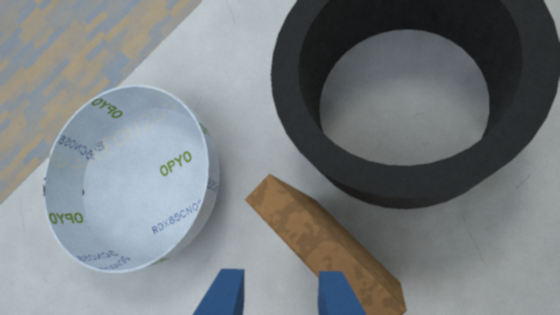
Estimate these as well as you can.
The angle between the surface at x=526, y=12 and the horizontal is 0 deg.
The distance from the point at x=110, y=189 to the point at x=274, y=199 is 13.1 cm.
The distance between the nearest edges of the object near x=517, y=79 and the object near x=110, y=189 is 3.8 cm.
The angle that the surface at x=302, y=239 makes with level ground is 0 deg.
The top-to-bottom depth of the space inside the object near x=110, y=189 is 2.1 cm.
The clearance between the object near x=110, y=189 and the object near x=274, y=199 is 3.7 cm.
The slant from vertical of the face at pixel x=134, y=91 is 4 deg.
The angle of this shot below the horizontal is 71 deg.
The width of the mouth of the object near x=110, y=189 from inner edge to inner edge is 8.7 cm.
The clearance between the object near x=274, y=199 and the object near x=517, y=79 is 1.1 cm.
